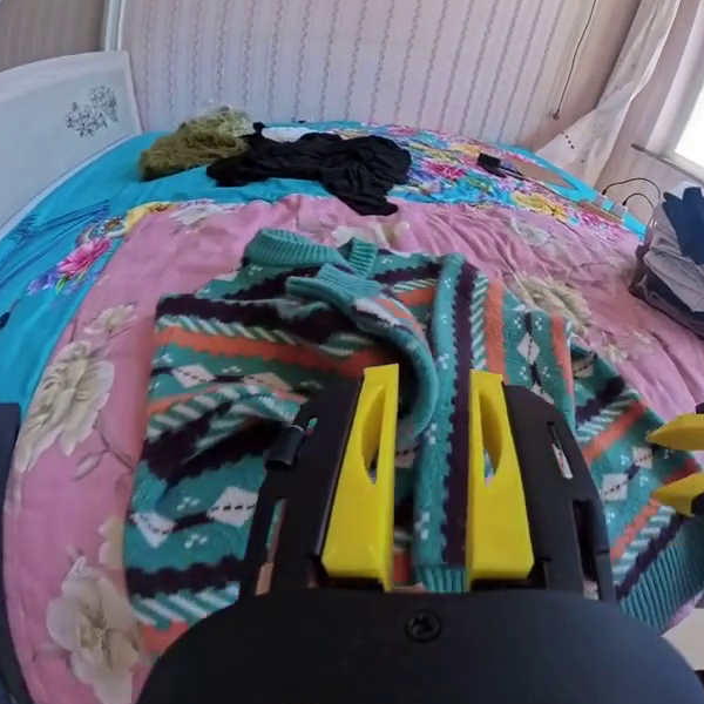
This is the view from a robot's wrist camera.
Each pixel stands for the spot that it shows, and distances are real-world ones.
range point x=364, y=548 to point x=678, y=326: 81 centimetres
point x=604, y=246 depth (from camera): 69 centimetres
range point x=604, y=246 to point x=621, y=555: 82 centimetres
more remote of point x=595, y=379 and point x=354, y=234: Point x=354, y=234
